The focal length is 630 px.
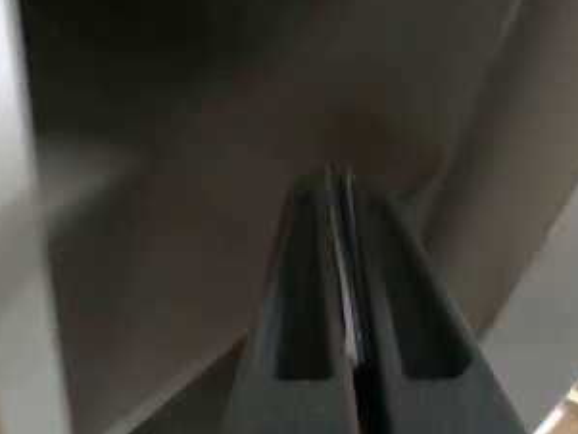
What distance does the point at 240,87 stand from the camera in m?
0.590

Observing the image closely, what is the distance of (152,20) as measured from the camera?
64.5 centimetres

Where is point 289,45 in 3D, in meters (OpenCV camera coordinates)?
(0.001, -0.162, 0.590)

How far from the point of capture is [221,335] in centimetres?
37.6

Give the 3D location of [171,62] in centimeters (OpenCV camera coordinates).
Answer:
(-11.1, -14.7, 59.7)

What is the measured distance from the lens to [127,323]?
0.367 meters

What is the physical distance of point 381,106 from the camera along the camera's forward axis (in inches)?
21.76

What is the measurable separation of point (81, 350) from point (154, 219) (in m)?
0.117

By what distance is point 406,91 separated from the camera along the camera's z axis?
1.743ft

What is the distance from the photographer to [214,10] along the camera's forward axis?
2.057 ft

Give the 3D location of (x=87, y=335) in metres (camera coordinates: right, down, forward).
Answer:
(-0.114, 0.067, 0.355)

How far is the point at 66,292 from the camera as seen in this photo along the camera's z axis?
37.2 cm

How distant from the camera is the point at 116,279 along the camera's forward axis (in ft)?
1.277
